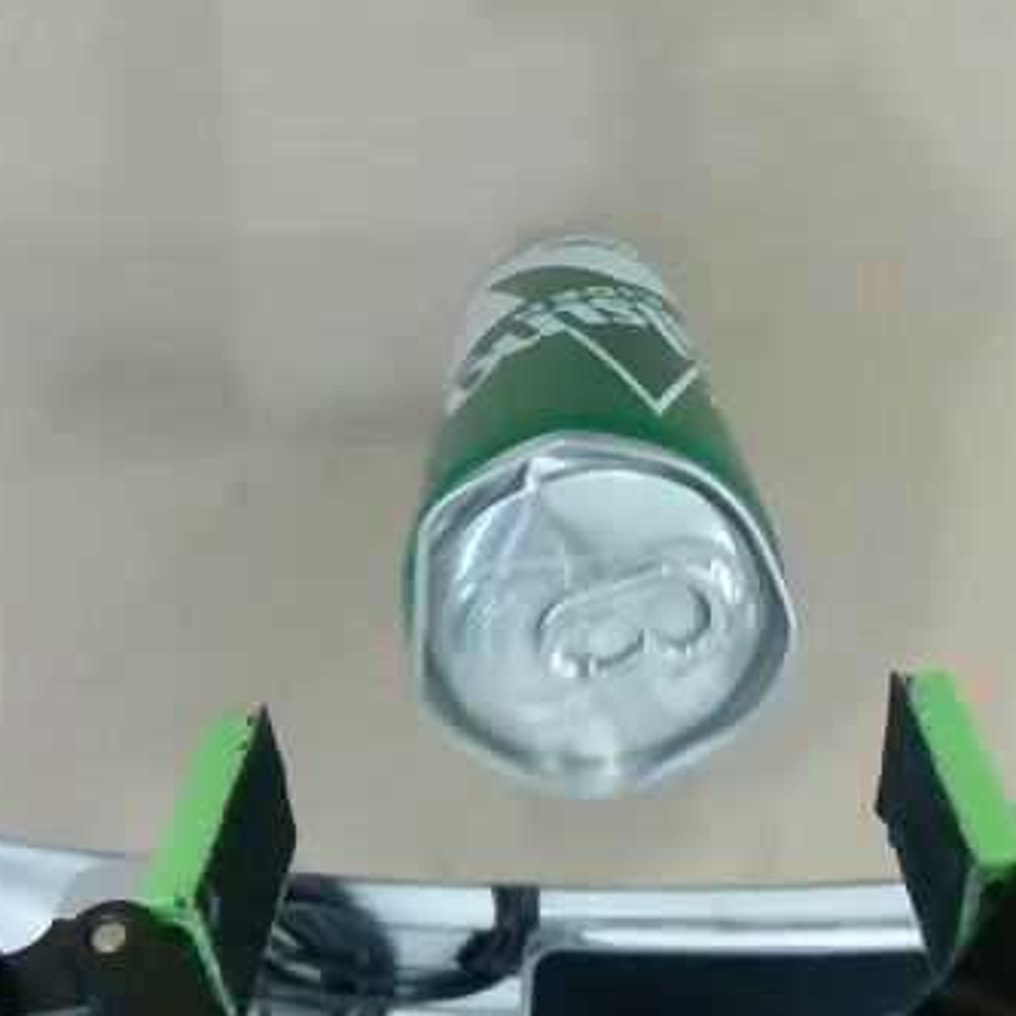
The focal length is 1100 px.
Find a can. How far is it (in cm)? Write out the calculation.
Pixel: (599, 614)
Edge pixels: (408, 591), (736, 452)
Span in the image = √((736 − 408)² + (591 − 452)²) = 356 px
True span ≈ 4.6 cm
Distance = focal length × true span ÷ span in the image = 1100 × 4.6 ÷ 356 = 14.2 cm
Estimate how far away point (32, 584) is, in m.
0.292
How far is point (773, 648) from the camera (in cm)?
13.9
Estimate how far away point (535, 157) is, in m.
0.251
